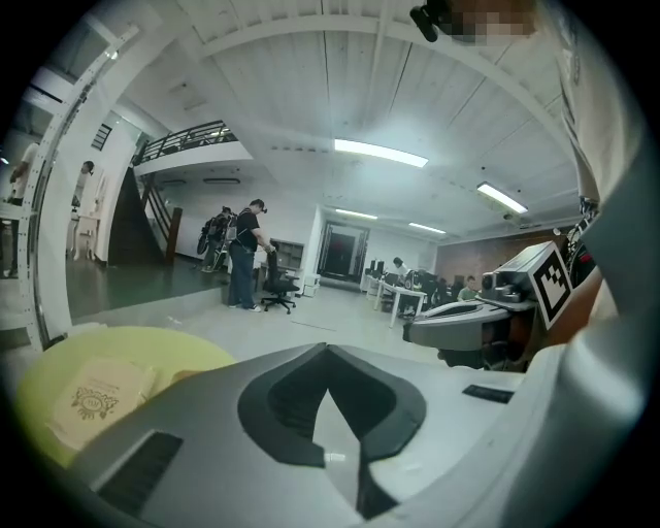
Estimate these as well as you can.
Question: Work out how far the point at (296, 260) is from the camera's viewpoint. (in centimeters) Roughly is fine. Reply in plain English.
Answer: The estimated depth of the point at (296, 260) from the camera is 367 cm.

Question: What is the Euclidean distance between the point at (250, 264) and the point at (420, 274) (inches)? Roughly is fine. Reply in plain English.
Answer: Measured in 3D, the distance from the point at (250, 264) to the point at (420, 274) is 120 in.

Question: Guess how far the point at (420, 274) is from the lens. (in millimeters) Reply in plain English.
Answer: The point at (420, 274) sits 2776 mm from the camera.

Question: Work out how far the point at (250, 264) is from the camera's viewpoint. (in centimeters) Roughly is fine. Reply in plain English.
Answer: The point at (250, 264) appears at a camera distance of 228 cm.

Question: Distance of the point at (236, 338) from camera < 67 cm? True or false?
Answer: false

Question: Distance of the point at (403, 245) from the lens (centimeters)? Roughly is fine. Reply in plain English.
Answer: The distance from the camera to the point at (403, 245) is 466 cm.

